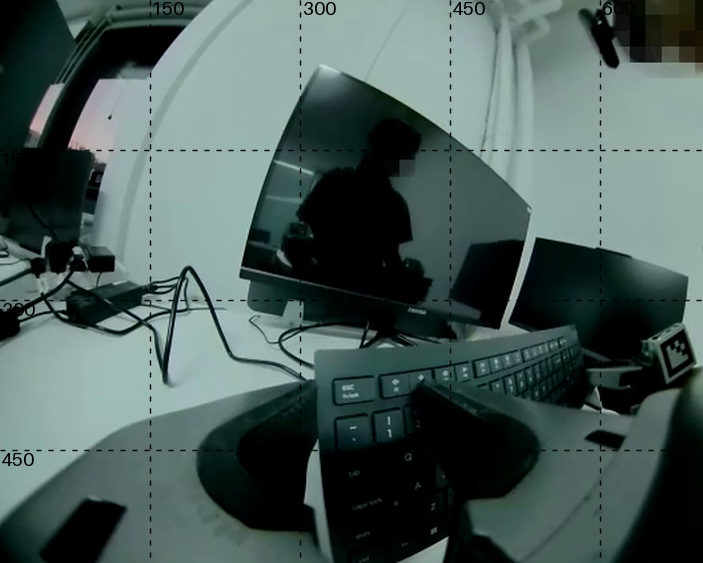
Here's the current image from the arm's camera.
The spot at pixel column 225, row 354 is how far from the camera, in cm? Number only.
24.4
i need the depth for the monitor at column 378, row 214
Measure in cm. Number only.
30.8
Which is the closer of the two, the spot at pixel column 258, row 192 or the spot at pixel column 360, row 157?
spot at pixel column 360, row 157
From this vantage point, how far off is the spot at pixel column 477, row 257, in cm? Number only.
38.7
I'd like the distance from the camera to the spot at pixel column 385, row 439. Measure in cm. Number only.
7.7
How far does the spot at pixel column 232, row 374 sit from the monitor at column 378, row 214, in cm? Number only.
30.3
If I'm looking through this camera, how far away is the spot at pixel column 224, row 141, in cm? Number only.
38.0
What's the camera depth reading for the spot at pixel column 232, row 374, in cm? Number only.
21.4
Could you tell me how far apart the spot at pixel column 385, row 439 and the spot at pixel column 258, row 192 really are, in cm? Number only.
50.9
